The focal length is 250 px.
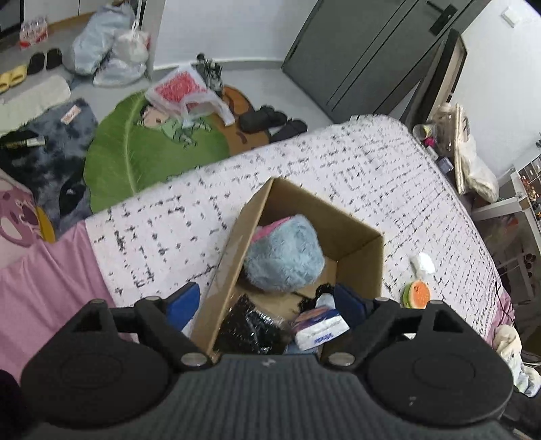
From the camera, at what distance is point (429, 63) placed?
61.5 centimetres

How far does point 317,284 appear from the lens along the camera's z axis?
32.4cm

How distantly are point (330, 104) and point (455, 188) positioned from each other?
941 millimetres

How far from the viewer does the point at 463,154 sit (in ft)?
2.328

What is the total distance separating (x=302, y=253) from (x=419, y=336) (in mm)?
188

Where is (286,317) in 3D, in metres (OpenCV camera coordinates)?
(0.023, 0.113, 0.292)

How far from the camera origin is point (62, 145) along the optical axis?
27.05 inches

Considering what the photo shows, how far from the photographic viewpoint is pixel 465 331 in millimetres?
62

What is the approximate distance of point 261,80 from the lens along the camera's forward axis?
4.428ft

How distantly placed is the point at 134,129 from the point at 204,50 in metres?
0.597

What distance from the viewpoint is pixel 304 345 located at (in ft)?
0.691

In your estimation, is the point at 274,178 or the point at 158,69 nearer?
the point at 274,178

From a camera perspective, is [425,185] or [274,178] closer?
[274,178]

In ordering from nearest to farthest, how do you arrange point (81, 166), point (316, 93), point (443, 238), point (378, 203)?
point (378, 203)
point (443, 238)
point (81, 166)
point (316, 93)

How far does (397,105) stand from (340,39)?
0.513 meters

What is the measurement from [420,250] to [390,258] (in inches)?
4.10

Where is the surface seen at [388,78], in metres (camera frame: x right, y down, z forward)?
(0.633, -0.766, 1.049)

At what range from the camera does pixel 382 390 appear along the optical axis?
4.5 centimetres

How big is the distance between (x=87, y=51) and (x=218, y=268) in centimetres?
127.1

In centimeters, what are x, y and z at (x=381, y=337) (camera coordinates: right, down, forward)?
(3.7, 3.7, 7.1)

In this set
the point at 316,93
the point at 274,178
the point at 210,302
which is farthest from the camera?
the point at 316,93

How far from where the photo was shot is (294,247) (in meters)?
0.248

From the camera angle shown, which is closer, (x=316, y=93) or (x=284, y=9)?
(x=284, y=9)
